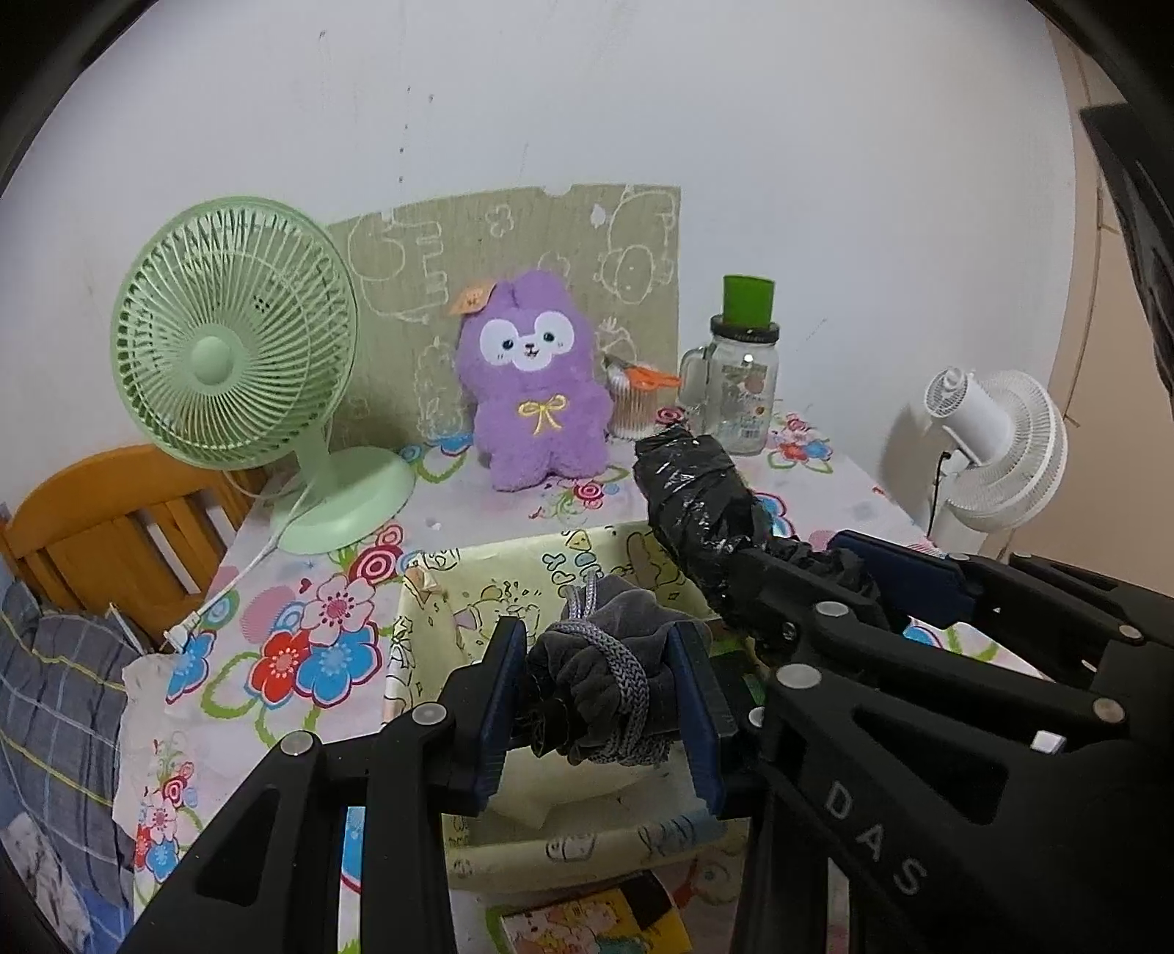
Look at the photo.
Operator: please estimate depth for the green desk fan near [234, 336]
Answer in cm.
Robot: 21.1 centimetres
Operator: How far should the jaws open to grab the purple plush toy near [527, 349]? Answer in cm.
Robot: 12.0 centimetres
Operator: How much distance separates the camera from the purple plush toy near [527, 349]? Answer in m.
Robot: 0.401 metres
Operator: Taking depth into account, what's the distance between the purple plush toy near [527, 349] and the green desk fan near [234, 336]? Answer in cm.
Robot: 26.2 centimetres
